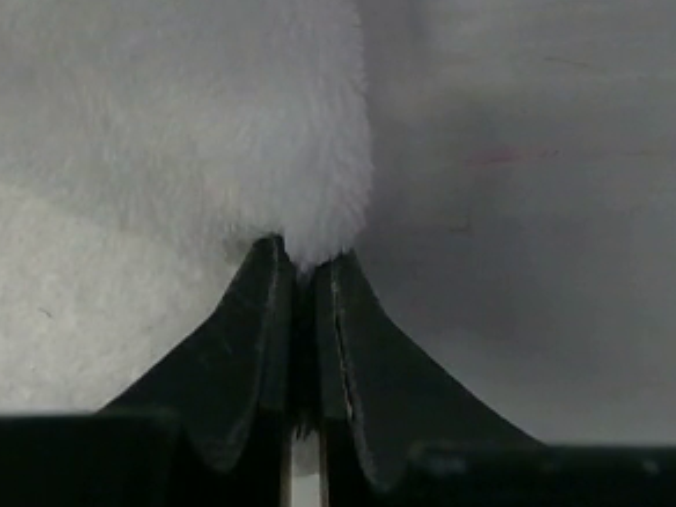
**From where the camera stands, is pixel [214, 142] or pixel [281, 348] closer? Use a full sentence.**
Of pixel [214, 142] and pixel [281, 348], the shallower in depth is pixel [281, 348].

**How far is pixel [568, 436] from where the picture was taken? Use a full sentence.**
The estimated depth of pixel [568, 436] from the camera is 6.0 inches.

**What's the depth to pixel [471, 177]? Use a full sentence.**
By my estimate, pixel [471, 177] is 5.5 inches from the camera.

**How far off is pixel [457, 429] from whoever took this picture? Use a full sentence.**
The z-distance from the camera to pixel [457, 429] is 3.2 inches.

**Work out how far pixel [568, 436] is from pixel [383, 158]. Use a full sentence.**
Between pixel [568, 436] and pixel [383, 158], the distance is 2.1 inches.

